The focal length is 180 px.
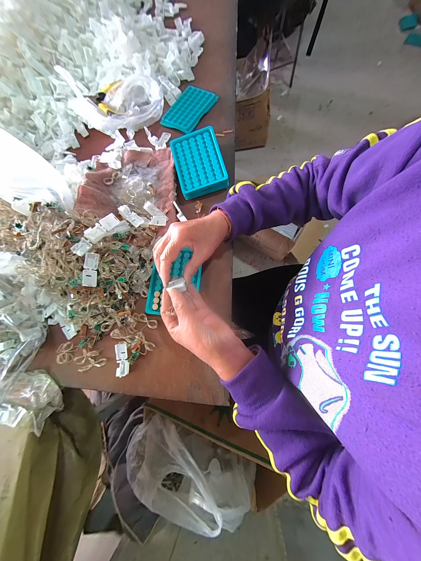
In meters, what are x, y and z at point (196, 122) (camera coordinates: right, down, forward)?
(-0.034, -0.380, 0.428)

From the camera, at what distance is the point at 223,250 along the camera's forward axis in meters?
0.343

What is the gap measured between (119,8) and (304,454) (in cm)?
108.9

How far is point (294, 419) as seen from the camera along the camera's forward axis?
0.671ft

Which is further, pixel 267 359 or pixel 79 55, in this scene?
pixel 79 55

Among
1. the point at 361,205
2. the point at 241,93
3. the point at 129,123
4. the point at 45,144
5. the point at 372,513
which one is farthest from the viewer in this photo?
the point at 241,93

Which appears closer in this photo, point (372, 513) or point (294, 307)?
point (372, 513)

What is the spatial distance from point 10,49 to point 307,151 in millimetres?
1394

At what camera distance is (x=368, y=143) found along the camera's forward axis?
0.235 m

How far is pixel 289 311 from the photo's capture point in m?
0.287

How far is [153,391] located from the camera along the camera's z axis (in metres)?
0.307

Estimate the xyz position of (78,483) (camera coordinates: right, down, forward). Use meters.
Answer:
(-0.283, 0.434, 0.381)

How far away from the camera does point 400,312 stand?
14.1cm

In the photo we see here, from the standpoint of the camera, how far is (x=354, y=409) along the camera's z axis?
0.162 m

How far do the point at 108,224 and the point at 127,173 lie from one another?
191 mm

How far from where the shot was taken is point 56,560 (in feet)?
1.159

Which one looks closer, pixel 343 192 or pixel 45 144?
pixel 343 192

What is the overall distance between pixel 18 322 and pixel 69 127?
1.631 feet

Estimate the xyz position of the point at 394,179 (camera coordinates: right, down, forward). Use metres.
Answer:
(0.179, -0.098, 0.174)

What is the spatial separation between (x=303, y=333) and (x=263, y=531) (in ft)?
2.345

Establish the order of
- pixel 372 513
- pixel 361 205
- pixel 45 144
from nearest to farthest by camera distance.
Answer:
1. pixel 372 513
2. pixel 361 205
3. pixel 45 144

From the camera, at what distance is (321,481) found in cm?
19.8

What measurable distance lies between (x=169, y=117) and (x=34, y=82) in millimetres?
400
